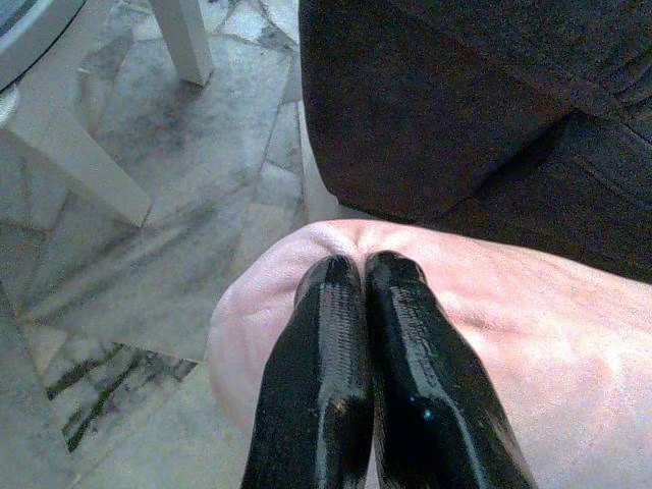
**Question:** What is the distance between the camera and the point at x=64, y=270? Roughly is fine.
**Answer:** Roughly 70 centimetres.

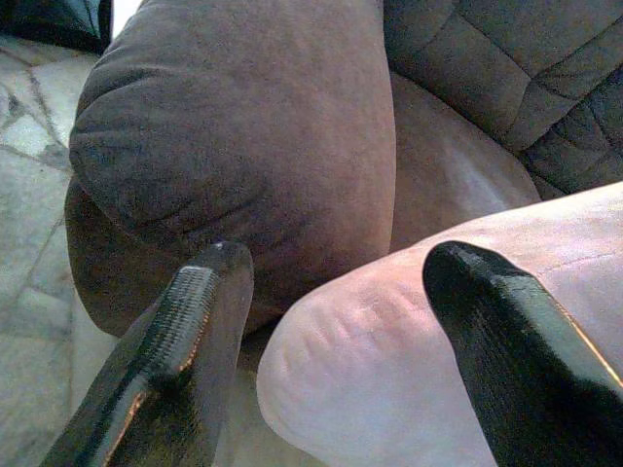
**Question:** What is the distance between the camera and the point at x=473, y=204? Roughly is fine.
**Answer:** Roughly 61 centimetres.

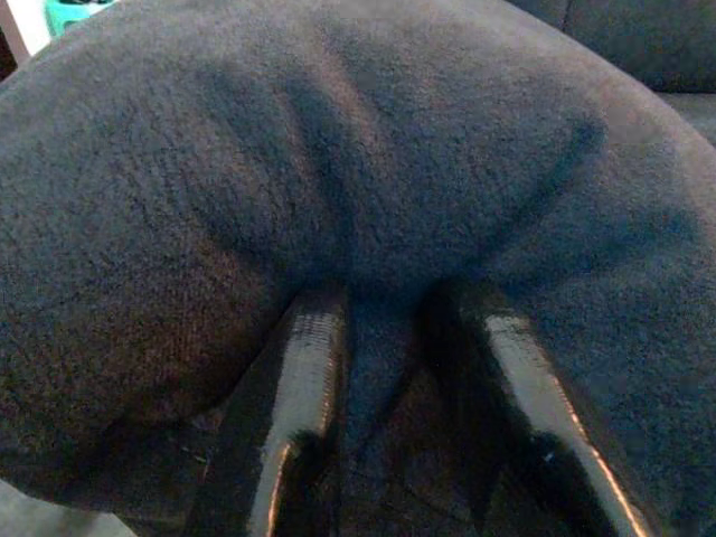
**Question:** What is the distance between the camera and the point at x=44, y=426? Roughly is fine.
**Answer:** Roughly 8 centimetres.

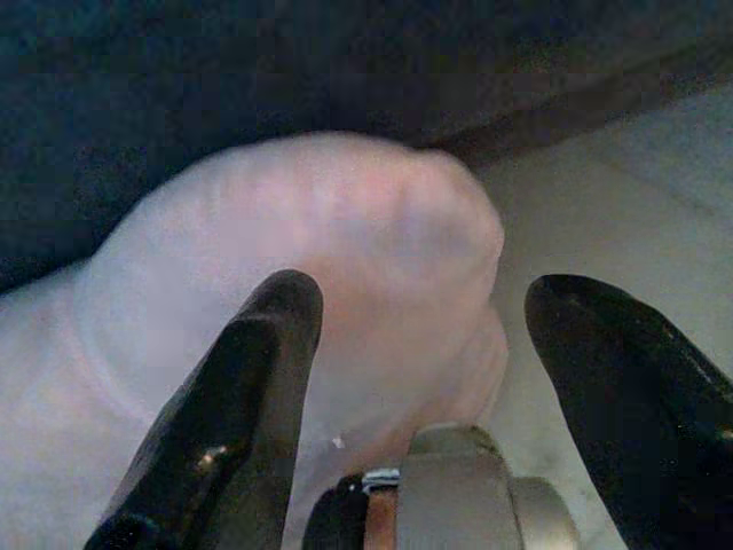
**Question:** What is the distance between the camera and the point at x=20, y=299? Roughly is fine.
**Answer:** Roughly 17 centimetres.

